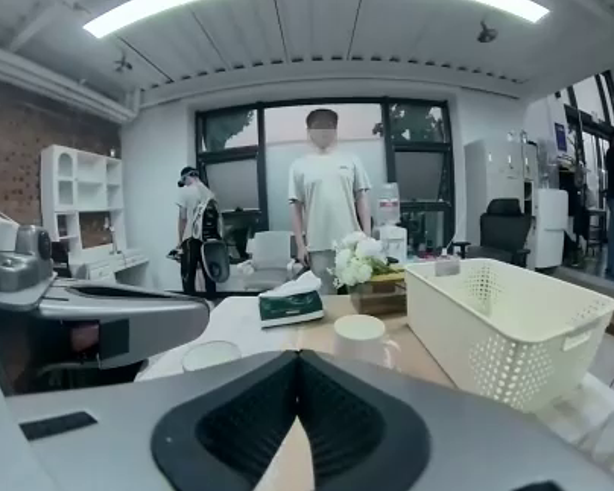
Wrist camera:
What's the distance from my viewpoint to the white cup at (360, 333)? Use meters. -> Somewhere near 0.334 m.
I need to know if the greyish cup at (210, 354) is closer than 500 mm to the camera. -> Yes
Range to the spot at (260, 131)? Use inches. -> Maybe 112.1 in.
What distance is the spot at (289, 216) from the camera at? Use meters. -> The depth is 3.037 m.
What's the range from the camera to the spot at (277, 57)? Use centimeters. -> Looks like 220.2 cm.
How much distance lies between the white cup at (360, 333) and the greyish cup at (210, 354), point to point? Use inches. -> About 8.7 in, straight-line.
